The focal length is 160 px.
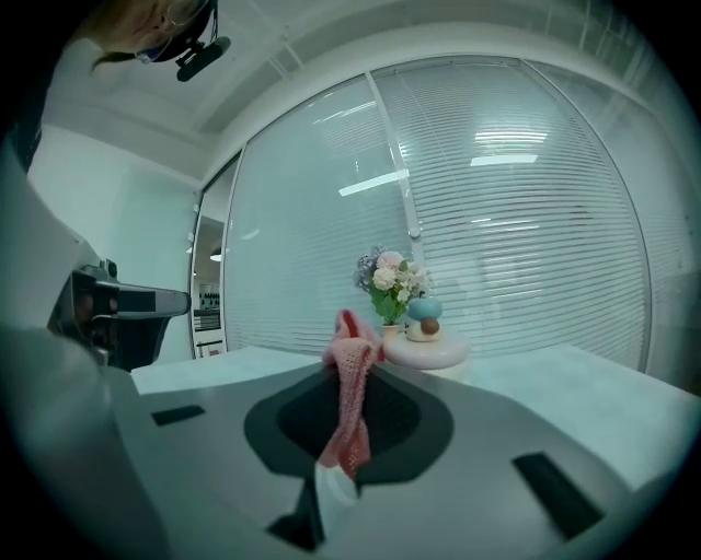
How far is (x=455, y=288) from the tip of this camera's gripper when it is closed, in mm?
433

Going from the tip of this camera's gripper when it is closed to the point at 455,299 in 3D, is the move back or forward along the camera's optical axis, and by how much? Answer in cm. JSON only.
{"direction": "forward", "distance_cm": 31.4}

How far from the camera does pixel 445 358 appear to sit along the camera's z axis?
0.087 meters

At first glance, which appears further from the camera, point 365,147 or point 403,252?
point 365,147

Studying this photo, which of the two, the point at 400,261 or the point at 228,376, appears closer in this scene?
the point at 400,261

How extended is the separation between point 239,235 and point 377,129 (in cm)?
92.9

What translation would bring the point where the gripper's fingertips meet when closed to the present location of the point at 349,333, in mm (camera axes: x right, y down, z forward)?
(5, -14, 10)

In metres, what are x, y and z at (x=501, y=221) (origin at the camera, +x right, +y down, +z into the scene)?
(0.438, -0.173, 0.377)

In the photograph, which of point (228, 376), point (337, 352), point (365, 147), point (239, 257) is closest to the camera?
point (337, 352)

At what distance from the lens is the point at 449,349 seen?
3.57 inches

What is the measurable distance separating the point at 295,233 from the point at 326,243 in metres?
0.178

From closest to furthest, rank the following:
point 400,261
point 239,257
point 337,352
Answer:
point 337,352, point 400,261, point 239,257

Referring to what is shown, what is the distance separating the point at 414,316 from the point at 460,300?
39.9 cm

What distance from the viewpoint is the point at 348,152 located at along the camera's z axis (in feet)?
1.978

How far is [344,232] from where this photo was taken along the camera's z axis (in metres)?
0.578

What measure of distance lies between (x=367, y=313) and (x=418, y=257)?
0.235 m

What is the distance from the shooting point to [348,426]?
85mm

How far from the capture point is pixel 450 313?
423 mm

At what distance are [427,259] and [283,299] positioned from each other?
578mm

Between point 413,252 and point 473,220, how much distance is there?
8.29 inches

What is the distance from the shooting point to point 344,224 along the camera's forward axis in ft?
1.903

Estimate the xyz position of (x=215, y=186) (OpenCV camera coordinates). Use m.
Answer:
(-1.525, -1.033, 1.360)

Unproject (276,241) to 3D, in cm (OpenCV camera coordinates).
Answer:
(-35.7, -18.0, 71.8)

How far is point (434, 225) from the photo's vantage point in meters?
0.457

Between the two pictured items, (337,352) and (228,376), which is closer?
(337,352)

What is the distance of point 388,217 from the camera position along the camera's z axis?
1.695ft

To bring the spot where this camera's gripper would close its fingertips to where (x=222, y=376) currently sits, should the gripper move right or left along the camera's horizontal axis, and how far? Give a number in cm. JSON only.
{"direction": "left", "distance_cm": 36.9}
